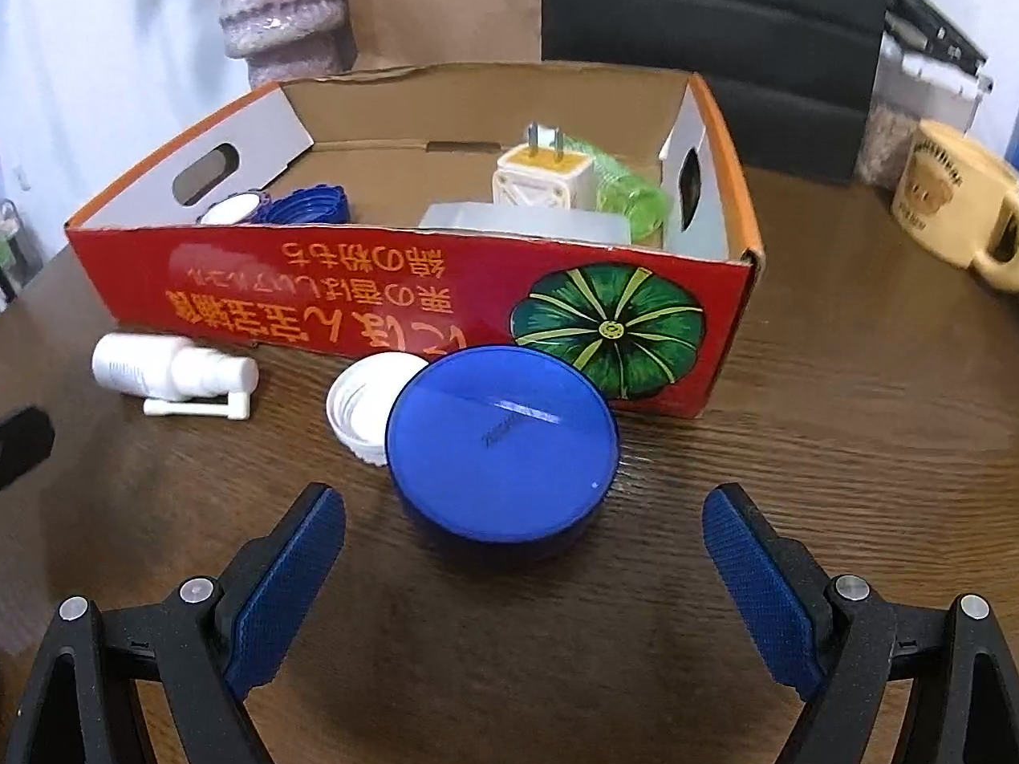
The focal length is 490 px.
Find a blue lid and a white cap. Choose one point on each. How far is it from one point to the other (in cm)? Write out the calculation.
Blue lid: pixel (505, 439), depth: about 13.3 cm
White cap: pixel (364, 403), depth: about 16.0 cm
Gap in the image plane: about 4.9 cm
Depth gap = 16.0 - 13.3 = 2.7 cm
Distance = sqrt(gap in the image plane^2 + depth gap^2) = sqrt(4.9^2 + 2.7^2) = 5.6 cm
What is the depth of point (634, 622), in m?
0.121
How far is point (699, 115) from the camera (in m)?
0.229
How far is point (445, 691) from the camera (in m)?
0.108
